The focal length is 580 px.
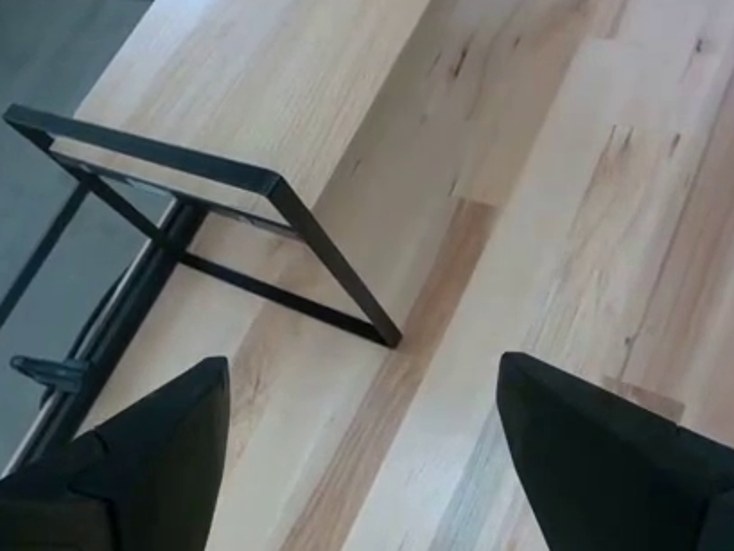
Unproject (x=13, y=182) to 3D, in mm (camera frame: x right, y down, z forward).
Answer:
(-1364, -361, 2112)

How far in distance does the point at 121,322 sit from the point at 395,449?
0.744 feet

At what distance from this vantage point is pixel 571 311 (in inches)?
13.83

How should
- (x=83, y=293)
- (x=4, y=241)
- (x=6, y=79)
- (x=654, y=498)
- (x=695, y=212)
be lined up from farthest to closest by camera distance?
1. (x=6, y=79)
2. (x=4, y=241)
3. (x=83, y=293)
4. (x=695, y=212)
5. (x=654, y=498)

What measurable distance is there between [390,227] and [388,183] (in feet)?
0.121

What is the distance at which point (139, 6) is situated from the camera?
2.312m

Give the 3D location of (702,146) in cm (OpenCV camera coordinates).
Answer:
(20.2, -7.8, 37.2)

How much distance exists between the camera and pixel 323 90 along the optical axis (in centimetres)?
28.2

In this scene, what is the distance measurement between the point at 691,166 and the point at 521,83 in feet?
0.423

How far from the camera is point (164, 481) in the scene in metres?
0.070

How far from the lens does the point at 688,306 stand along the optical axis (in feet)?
1.096

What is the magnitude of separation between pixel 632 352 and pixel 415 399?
122 mm

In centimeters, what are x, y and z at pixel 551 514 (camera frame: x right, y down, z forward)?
(2.7, 3.6, 9.0)

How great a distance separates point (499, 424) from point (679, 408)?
9.0cm

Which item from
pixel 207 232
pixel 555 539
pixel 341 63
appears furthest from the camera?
pixel 207 232

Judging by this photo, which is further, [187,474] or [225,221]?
[225,221]

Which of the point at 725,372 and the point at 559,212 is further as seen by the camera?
the point at 559,212

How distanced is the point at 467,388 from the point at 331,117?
0.177 metres

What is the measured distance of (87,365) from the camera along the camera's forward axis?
410mm

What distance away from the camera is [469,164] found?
418mm

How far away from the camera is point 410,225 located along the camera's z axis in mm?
410

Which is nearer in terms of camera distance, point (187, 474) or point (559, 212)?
point (187, 474)

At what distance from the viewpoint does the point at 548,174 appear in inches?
15.57
